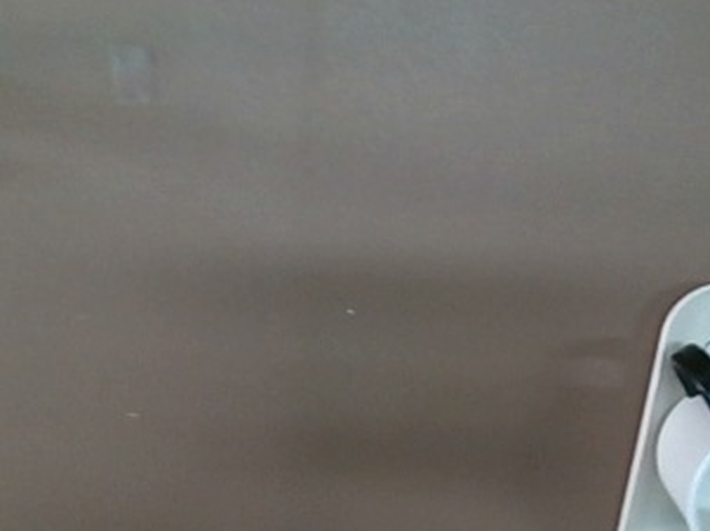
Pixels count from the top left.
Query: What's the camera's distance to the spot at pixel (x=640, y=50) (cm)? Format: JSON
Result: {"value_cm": 49.9}
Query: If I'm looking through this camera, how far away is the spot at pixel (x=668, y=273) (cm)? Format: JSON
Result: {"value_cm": 51.5}
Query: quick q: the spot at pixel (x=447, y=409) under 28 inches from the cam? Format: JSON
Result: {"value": true}
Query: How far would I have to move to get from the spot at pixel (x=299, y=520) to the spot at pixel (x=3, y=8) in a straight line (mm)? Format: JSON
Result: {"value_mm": 334}
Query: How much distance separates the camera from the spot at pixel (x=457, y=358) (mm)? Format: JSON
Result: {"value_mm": 528}
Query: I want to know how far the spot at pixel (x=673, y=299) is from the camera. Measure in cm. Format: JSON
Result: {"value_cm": 51.7}
